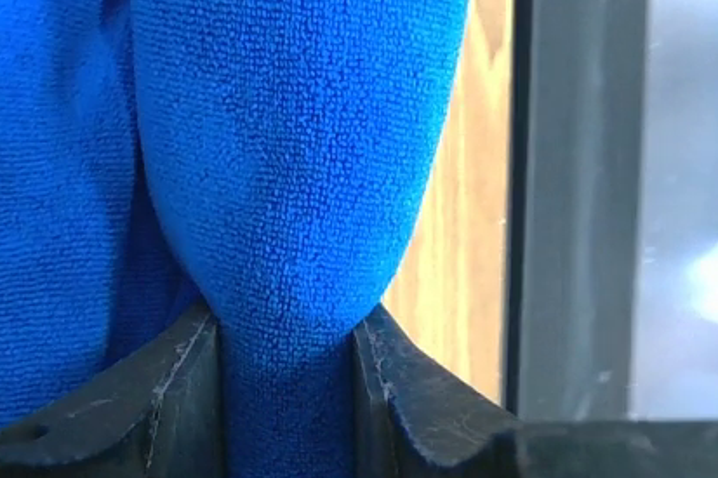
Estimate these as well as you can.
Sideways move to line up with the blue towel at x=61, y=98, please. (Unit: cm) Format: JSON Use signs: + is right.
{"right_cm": -4.4}

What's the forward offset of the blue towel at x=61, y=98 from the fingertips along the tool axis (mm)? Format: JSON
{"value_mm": 22}

